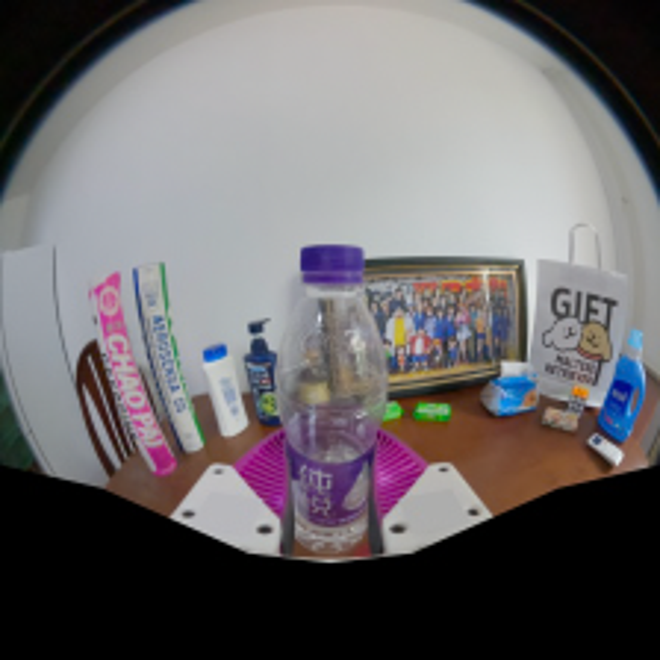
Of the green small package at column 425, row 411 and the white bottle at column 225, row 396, the green small package is less tall.
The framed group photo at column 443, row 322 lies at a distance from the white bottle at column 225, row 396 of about 0.54 meters.
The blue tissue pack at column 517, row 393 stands 0.08 meters high.
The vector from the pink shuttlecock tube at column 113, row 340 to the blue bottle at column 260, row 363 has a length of 0.30 meters.
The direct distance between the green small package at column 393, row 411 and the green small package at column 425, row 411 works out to 0.07 meters.
